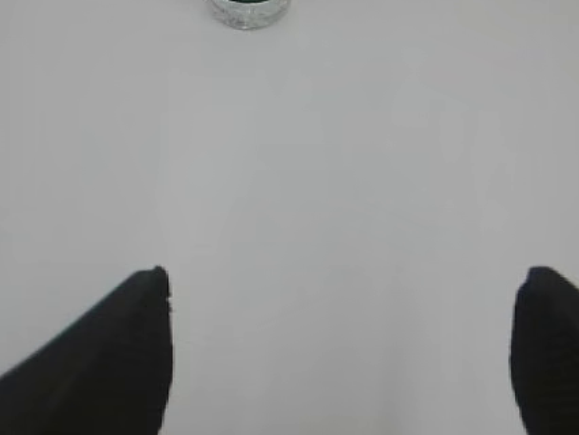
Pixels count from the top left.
[INFO] pixel (261, 305) observed depth: 36.3 centimeters
[INFO] viewer distance to pixel (326, 298): 36.7 centimeters
[INFO] more remote of pixel (351, 375) and pixel (390, 110): pixel (390, 110)
[INFO] pixel (205, 197) depth from viewpoint: 39.4 centimeters
[INFO] camera depth of pixel (422, 127): 43.2 centimeters
